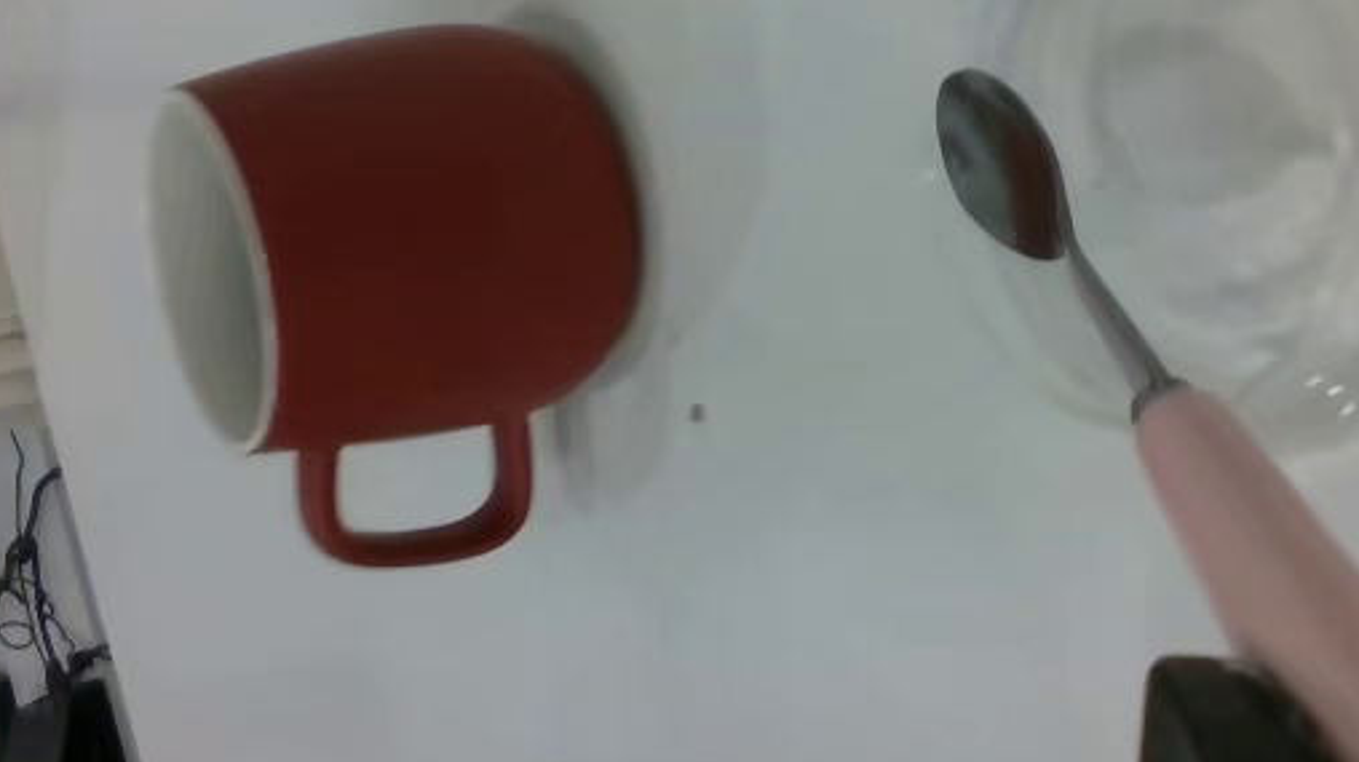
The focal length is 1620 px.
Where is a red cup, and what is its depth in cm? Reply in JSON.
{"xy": [394, 225], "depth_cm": 32.2}
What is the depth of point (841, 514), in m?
0.32
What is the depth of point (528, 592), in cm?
44.6
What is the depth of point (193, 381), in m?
0.37
